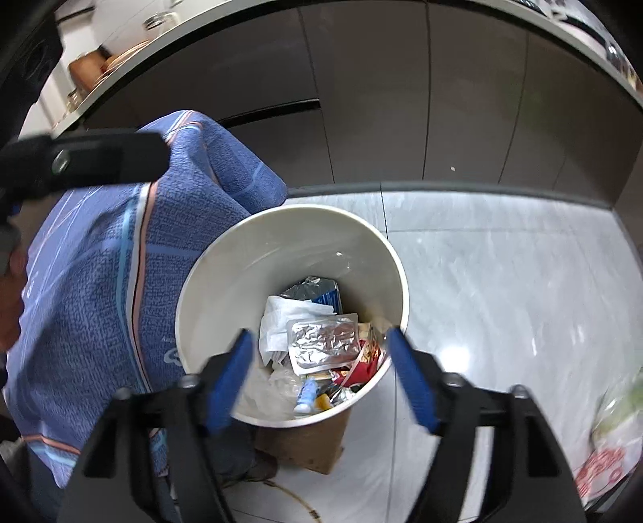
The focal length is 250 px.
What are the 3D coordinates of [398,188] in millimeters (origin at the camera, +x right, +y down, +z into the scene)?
(292, -306, 891)

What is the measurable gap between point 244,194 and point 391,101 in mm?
573

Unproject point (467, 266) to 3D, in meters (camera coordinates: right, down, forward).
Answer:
(0.454, -0.002, 0.680)

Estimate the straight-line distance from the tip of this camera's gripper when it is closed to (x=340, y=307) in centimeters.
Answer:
20.8

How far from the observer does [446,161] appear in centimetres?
74.6

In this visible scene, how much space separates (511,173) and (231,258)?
1.029 metres

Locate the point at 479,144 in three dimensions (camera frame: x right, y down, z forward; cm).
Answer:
(54.4, -42.7, 65.5)

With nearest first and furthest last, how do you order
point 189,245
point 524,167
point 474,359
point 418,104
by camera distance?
point 189,245, point 474,359, point 418,104, point 524,167

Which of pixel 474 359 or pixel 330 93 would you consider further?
pixel 330 93

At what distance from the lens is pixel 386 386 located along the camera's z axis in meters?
0.549

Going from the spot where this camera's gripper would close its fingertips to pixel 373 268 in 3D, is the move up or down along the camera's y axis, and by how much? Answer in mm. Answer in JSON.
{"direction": "up", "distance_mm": 35}

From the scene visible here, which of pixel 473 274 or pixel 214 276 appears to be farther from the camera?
pixel 473 274

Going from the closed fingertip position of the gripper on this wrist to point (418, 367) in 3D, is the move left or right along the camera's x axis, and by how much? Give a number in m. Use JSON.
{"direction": "right", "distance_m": 0.035}

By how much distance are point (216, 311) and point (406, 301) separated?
0.192m

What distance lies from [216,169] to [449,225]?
769 millimetres

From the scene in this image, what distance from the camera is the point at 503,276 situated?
634 millimetres

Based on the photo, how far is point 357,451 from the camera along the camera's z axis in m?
0.470

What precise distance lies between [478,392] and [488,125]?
88.3cm

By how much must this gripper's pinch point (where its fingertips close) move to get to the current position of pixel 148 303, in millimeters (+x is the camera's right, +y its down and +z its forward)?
(-140, -8, 31)

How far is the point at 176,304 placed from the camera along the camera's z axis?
0.193 meters

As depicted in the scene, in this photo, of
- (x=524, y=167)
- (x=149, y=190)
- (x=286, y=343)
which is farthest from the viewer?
(x=524, y=167)

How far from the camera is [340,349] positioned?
0.983ft

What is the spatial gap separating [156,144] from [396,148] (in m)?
0.827

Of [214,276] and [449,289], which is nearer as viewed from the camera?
[214,276]

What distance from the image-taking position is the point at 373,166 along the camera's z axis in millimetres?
821

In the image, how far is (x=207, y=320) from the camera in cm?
22.8

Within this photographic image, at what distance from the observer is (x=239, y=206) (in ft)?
0.781
